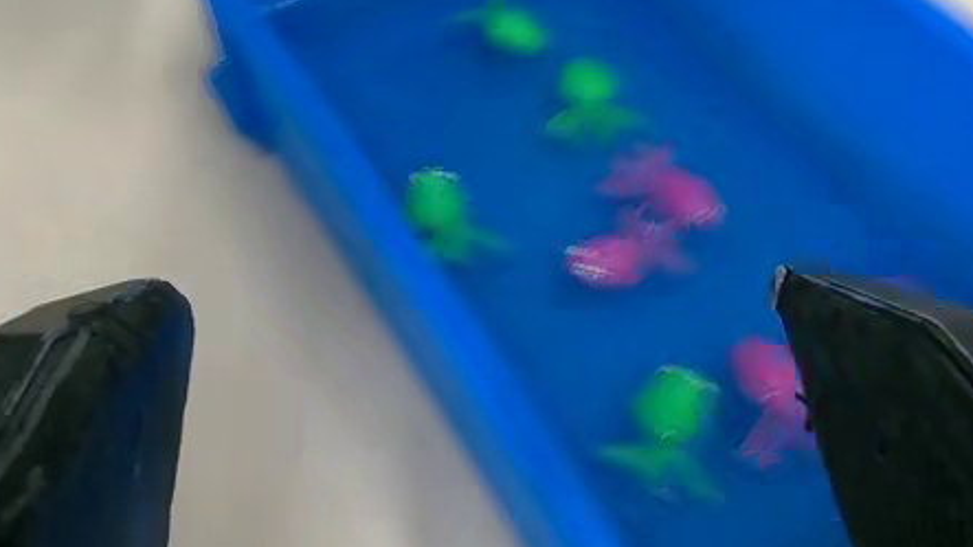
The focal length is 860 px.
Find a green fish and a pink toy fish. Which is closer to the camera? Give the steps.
Green fish: pixel (675, 405), depth ≈ 24.2 cm
Pink toy fish: pixel (679, 196), depth ≈ 28.9 cm
Comparison: 24.2 < 28.9
Closer to the camera: green fish
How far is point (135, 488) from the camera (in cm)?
7.4
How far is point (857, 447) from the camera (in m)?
0.081
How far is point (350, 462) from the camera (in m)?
0.254
